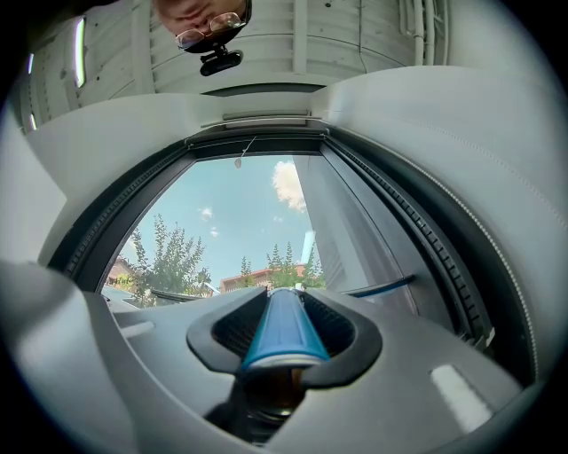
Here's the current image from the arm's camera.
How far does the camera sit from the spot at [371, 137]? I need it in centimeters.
33.2 cm.
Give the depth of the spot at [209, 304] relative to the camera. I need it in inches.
2.4 in.
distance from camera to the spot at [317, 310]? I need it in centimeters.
7.9 cm.
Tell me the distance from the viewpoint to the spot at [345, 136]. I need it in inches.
16.9 in.
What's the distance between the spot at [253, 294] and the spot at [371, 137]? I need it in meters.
0.488 m.
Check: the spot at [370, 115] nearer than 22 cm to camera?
Nope.
